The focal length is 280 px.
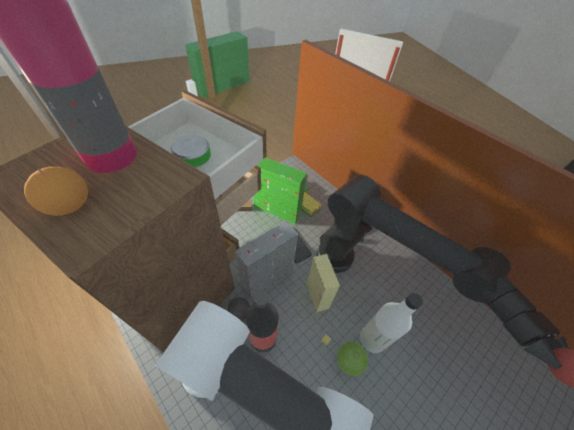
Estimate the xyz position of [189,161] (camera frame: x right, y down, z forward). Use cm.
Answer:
(-21.6, -11.8, 62.7)

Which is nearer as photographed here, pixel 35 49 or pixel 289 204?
pixel 35 49

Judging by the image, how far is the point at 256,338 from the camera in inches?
26.55

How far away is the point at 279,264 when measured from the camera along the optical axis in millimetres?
849

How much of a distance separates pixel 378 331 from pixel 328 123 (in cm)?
70.9

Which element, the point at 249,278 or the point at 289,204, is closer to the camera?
the point at 249,278

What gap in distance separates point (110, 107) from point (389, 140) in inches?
28.68

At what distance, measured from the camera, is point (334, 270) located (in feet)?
3.033

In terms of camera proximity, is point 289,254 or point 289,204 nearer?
point 289,254

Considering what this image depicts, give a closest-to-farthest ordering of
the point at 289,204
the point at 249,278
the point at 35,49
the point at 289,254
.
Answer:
1. the point at 35,49
2. the point at 249,278
3. the point at 289,254
4. the point at 289,204

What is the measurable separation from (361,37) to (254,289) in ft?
6.008

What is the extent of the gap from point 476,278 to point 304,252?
496 mm

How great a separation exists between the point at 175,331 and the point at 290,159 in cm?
84.4

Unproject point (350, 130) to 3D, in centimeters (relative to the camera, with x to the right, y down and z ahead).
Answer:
(21.6, -29.0, 96.7)

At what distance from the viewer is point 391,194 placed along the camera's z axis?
971 millimetres

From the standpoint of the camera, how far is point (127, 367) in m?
1.354

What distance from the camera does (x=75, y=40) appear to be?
0.363 metres

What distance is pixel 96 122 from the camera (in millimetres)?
430

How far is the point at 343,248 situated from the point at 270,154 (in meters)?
1.677

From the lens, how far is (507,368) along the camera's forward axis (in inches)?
31.09

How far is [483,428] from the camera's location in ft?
2.304

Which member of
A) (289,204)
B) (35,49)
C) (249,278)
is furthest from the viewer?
(289,204)

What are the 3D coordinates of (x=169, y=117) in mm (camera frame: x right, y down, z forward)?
(-289, -241, 699)
